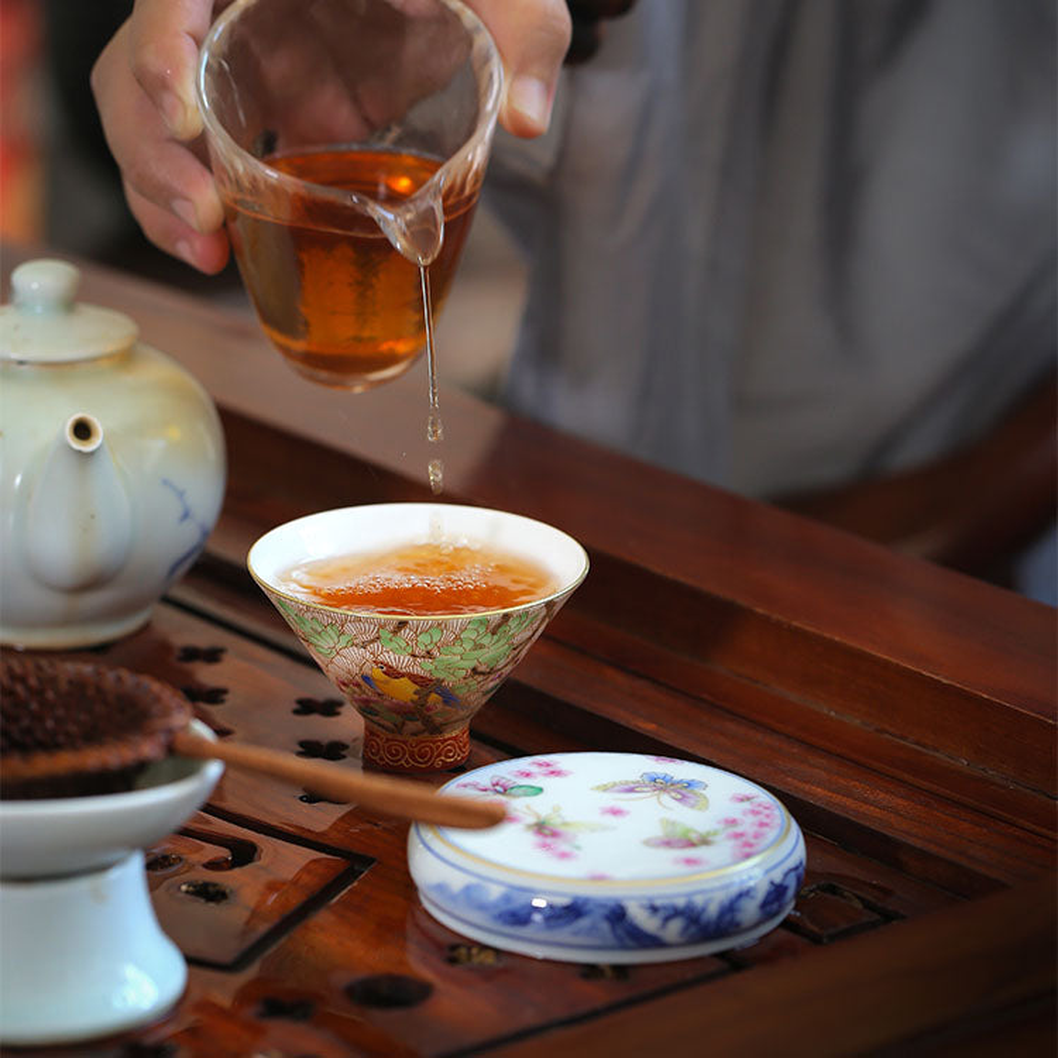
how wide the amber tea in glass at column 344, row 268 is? About 59 millimetres
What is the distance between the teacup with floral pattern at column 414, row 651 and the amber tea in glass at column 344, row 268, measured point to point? About 109 millimetres
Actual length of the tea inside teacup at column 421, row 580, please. About 65 millimetres
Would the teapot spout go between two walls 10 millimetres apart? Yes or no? No
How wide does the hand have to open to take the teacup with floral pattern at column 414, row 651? About 65 millimetres
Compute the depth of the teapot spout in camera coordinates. About 608 millimetres
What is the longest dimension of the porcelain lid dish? About 81 millimetres
